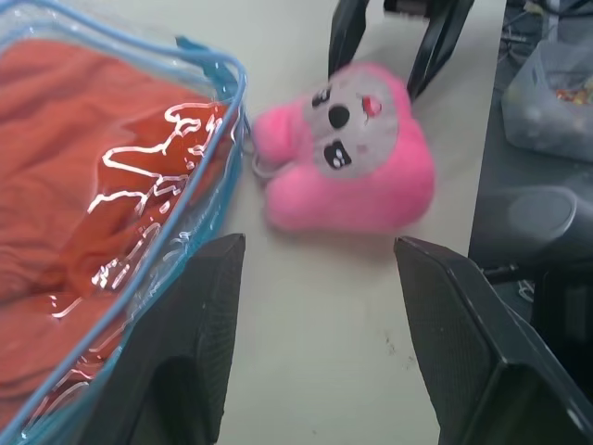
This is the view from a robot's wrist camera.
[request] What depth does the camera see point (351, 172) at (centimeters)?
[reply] Somewhere near 18.9 cm.
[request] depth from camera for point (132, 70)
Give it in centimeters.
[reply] Its depth is about 24.9 cm.
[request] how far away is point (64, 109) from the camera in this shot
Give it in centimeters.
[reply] Maybe 22.1 cm.
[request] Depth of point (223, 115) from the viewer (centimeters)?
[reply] Point (223, 115) sits about 21.2 cm away.
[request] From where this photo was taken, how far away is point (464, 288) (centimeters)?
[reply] It's about 6.8 cm away.
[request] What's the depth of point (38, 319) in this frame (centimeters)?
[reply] Depth: 16.6 cm.
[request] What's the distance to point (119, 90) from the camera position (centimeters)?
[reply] It's about 23.4 cm away.
